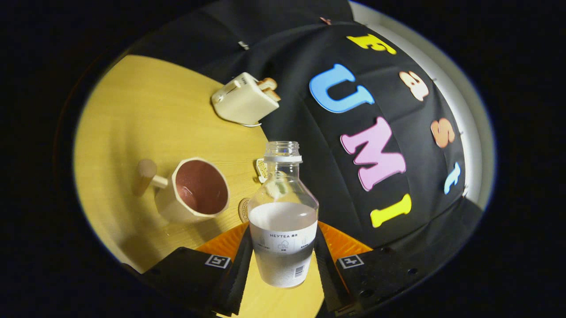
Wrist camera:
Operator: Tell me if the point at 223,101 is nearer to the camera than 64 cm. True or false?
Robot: True.
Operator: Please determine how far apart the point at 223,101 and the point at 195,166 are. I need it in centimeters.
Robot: About 35.4 cm.
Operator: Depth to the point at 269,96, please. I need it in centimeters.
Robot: About 45.8 cm.
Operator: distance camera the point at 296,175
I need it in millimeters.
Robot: About 112 mm.
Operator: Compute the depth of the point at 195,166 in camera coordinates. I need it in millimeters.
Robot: About 150 mm.
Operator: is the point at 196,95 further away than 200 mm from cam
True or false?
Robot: True.
